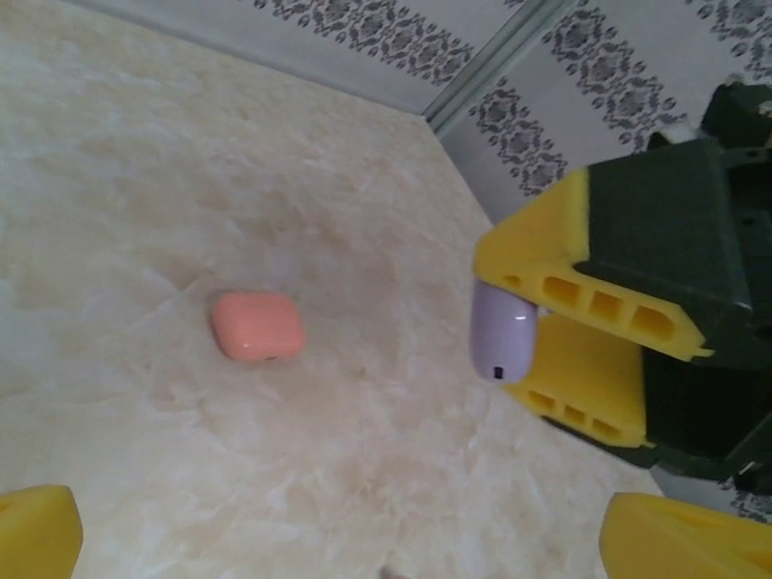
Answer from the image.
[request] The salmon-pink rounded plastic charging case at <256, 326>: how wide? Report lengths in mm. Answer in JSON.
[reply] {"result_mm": 59}
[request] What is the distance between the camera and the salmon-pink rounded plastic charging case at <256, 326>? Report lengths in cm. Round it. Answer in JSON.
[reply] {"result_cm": 32}
